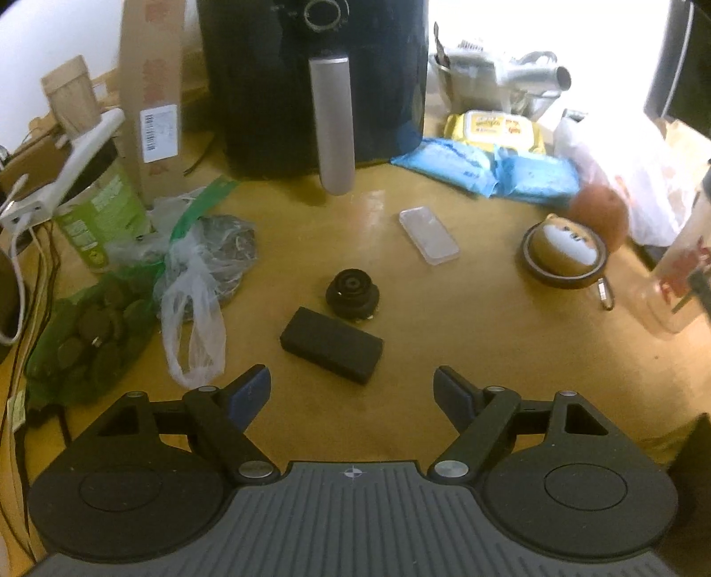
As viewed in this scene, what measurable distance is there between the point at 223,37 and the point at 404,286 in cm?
28.7

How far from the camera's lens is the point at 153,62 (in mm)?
212

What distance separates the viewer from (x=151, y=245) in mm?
261

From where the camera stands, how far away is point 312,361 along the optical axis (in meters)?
0.225

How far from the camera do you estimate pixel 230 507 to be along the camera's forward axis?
1.88 inches

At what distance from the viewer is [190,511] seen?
4.5 centimetres

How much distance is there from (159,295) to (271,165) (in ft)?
0.633

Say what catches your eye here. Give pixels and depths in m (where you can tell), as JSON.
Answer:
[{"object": "black rectangular box", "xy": [331, 344], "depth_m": 0.222}, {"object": "clear plastic case", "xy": [429, 236]}, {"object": "dark air fryer", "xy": [311, 79]}, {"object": "wooden table", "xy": [444, 336], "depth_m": 0.240}, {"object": "black round cap", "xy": [353, 294], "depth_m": 0.239}]

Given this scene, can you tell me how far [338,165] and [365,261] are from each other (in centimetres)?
8.9

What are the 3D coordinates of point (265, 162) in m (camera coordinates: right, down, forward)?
(-0.097, -0.150, 0.340)

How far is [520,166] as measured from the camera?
31.9cm

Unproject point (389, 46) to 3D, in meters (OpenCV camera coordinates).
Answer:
(0.036, -0.244, 0.253)

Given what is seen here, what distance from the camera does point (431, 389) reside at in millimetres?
217

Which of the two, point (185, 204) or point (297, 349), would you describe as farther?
point (185, 204)

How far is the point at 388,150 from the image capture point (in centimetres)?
35.6

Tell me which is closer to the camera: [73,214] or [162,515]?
[162,515]

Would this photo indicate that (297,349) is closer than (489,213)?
Yes

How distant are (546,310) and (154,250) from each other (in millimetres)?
349
